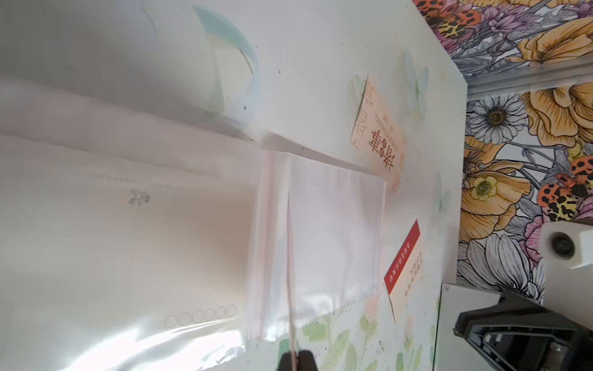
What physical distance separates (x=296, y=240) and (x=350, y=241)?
0.089 metres

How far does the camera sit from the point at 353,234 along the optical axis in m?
0.324

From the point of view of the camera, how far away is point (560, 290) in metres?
0.244

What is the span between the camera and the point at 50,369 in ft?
0.428

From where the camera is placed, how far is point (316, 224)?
27.4 cm

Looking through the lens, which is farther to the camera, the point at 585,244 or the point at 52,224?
the point at 585,244

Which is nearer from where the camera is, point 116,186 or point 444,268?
point 116,186

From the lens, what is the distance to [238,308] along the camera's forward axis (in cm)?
20.3

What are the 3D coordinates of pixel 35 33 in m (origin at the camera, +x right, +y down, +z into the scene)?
(-0.120, -0.065, 0.139)

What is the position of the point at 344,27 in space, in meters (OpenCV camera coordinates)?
(0.053, -0.161, 0.329)

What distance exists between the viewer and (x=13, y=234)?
0.406ft

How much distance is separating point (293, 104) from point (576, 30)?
1.986 feet

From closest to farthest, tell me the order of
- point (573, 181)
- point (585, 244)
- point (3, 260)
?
point (3, 260)
point (585, 244)
point (573, 181)

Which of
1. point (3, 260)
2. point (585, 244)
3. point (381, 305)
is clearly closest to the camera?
point (3, 260)

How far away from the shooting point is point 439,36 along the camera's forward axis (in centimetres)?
58.4

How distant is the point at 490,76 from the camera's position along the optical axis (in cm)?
72.0

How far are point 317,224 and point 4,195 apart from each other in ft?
0.696

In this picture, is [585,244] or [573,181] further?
[573,181]

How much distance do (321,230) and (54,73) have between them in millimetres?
216

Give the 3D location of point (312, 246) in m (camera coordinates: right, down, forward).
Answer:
(0.015, 0.055, 0.270)

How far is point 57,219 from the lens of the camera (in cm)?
13.4

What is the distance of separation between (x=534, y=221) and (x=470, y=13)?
468 mm

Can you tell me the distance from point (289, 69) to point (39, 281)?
0.722 ft
